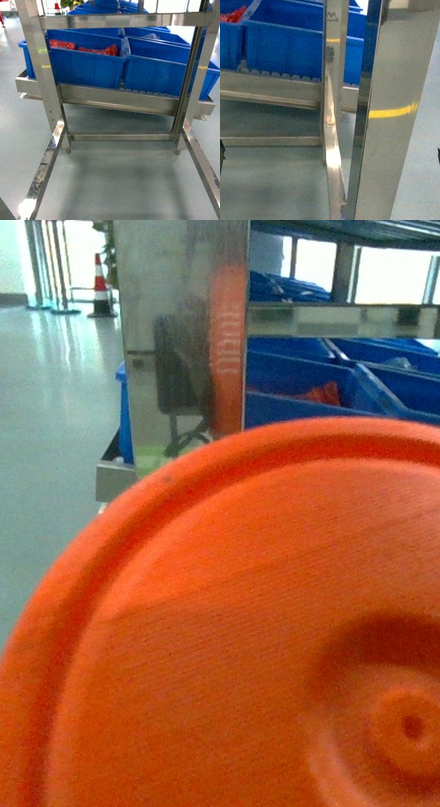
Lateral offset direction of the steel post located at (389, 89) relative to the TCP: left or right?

right

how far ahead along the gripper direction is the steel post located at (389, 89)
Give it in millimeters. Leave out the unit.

94

